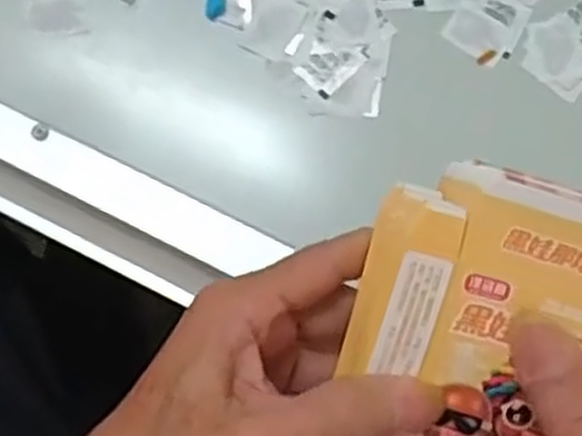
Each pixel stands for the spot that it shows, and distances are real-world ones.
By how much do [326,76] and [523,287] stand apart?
165 millimetres

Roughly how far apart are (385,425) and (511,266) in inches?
2.67

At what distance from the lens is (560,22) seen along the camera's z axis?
41.2 centimetres

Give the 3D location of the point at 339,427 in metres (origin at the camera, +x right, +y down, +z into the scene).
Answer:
(0.016, 0.068, 0.279)

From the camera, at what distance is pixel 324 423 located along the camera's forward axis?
27.7 centimetres

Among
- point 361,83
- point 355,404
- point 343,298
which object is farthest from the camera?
point 361,83

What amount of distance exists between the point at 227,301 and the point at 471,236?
91mm

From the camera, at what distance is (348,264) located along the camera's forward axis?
1.084 ft

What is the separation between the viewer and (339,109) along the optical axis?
40.4 centimetres

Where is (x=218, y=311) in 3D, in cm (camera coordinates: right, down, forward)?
(-2.6, 3.3, 30.6)

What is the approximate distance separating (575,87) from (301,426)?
232mm

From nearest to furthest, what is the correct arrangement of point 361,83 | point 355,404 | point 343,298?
point 355,404, point 343,298, point 361,83

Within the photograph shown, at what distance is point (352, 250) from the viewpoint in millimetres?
330

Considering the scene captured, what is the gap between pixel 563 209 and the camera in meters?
0.279

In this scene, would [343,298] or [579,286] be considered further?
[343,298]

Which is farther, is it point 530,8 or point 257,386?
point 530,8

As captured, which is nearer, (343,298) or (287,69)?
(343,298)

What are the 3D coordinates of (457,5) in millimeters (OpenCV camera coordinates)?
(85, -108, 415)

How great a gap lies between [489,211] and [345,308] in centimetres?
8.3

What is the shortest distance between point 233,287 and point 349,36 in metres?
0.160

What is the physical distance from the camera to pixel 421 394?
0.289 m

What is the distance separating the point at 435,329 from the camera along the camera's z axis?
11.42 inches

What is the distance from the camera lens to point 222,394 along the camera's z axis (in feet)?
0.949
